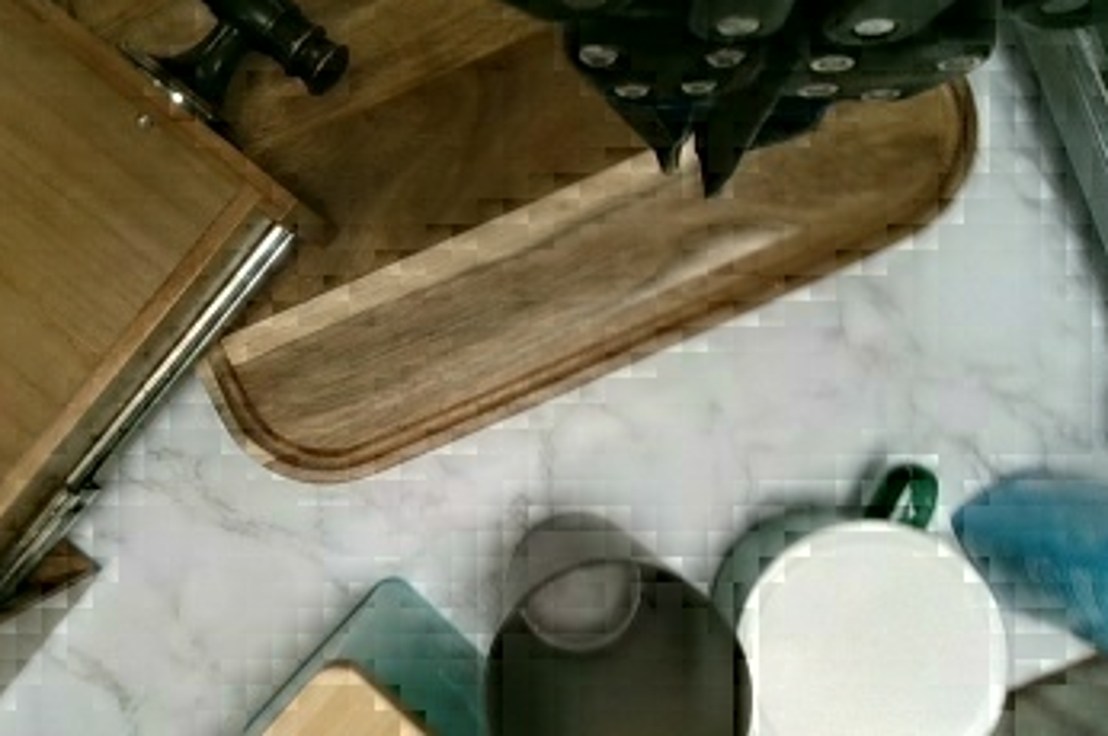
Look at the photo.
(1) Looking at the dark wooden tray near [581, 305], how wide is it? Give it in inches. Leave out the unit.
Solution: 3.6
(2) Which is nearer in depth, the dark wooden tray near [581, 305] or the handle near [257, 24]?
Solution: handle
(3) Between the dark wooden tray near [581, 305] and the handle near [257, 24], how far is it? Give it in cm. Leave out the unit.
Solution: 19.5
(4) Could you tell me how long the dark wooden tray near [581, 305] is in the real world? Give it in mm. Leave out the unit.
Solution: 397
